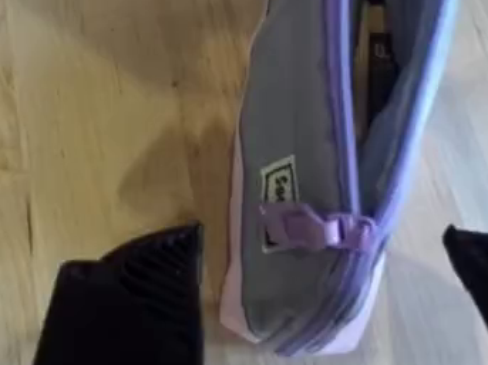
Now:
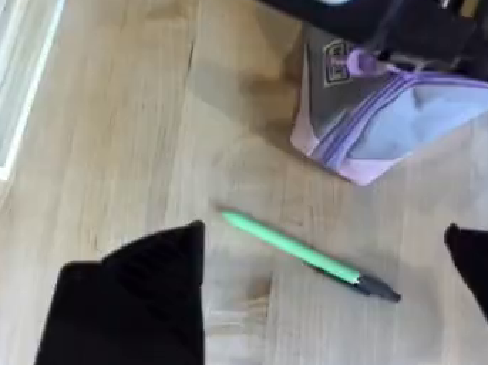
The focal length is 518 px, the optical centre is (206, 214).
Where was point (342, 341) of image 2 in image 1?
out of view
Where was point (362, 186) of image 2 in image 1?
[348, 350]
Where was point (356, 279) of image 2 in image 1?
out of view
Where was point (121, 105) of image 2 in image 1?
out of view
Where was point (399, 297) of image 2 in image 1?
out of view
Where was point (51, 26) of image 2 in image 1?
out of view
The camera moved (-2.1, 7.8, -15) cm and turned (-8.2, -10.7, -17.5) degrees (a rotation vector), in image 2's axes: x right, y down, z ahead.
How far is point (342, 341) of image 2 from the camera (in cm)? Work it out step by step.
Same point in image 1: out of view, so can't triangulate
Depth: about 38.4 cm
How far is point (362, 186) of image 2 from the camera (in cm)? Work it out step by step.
Same point in image 1: (348, 350)
Lens distortion: small
Without the rotation = (348, 350) rotated by (8.2, 10.7, 17.5) degrees = (411, 332)
Shift in y = 332 - 186 = 146 px
Pixels from centre = 332 - 214 = 118 px
Depth = (focal length * move down - pixels from centre * move ahead) / shift = (518 * 7.8 - 118 * (-15)) / 146 = (4040.4 - (-1770)) / 146 = 5810.4 / 146 = 39.8 cm
